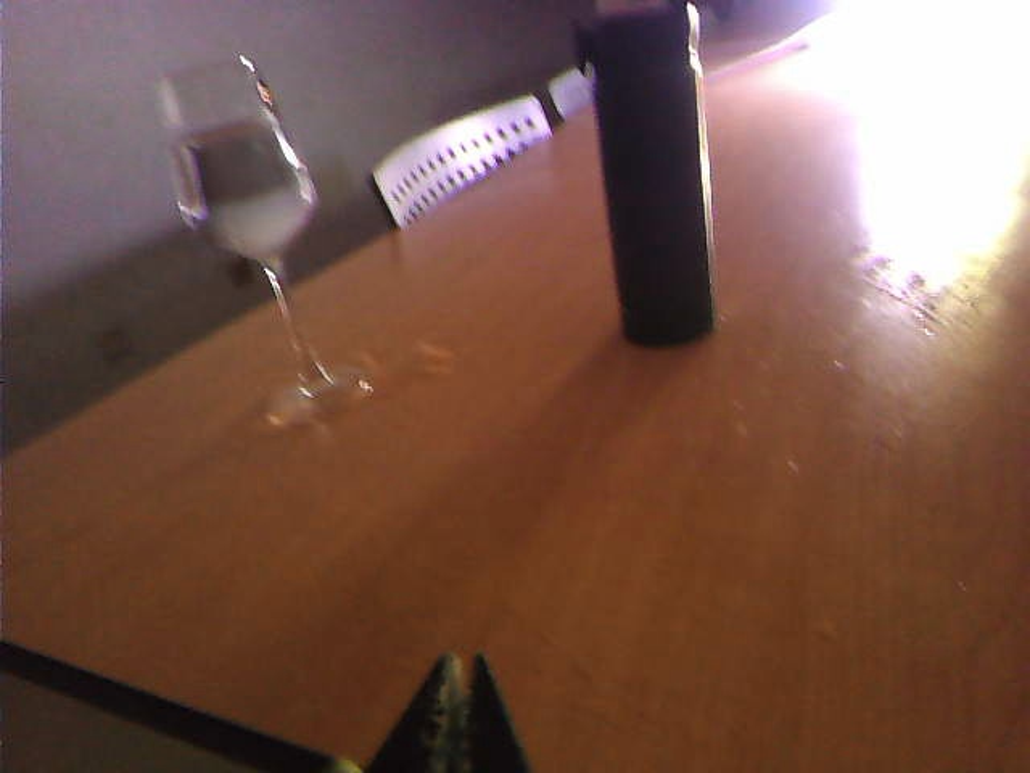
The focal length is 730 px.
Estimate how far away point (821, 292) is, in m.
0.499
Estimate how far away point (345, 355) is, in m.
0.607
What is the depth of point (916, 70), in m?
0.966
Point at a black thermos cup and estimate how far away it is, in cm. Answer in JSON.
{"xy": [641, 49], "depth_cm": 40.6}
